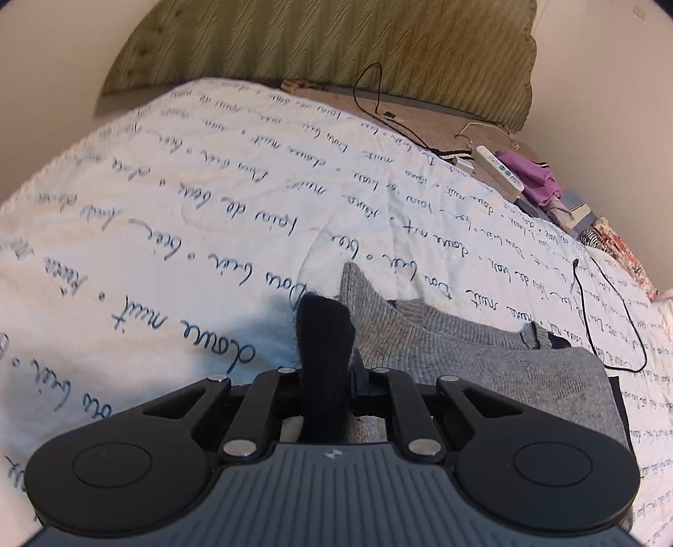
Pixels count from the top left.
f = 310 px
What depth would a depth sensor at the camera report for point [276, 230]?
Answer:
26.1cm
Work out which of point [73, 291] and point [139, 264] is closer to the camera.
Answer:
point [73, 291]
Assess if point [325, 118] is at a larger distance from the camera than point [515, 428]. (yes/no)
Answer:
yes
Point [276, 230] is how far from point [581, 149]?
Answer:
200.3cm
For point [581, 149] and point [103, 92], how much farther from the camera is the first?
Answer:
91.5cm
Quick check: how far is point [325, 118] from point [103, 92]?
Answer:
46.2cm
